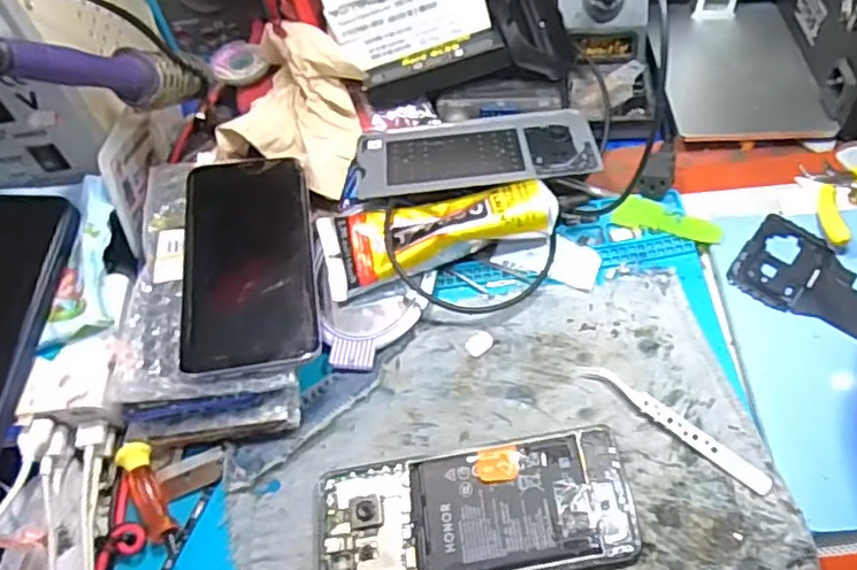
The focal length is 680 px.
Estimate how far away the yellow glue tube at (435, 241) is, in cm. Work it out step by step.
Edges: (324, 260), (557, 212)
Real size across the view ≈ 14.8 cm
Size in pixels = √((557 - 324)² + (260 - 212)²) = 238 px
Depth = focal length · real size / size in pixels = 680 · 14.8 / 238 = 42.3 cm
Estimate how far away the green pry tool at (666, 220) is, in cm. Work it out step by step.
Edges: (614, 208), (723, 234)
Real size across the view ≈ 7.3 cm
Size in pixels = √((723 - 614)² + (234 - 208)²) = 112 px
Depth = focal length · real size / size in pixels = 680 · 7.3 / 112 = 44.3 cm
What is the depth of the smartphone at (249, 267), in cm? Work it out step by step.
Edges: (249, 159), (249, 371)
Real size across the view ≈ 12.7 cm
Size in pixels = 371 - 159 = 212 px
Depth = focal length · real size / size in pixels = 680 · 12.7 / 212 = 40.7 cm
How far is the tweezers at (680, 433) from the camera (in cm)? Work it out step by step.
Edges: (587, 366), (771, 491)
Real size across the view ≈ 12.5 cm
Size in pixels = √((771 - 587)² + (491 - 366)²) = 222 px
Depth = focal length · real size / size in pixels = 680 · 12.5 / 222 = 38.3 cm
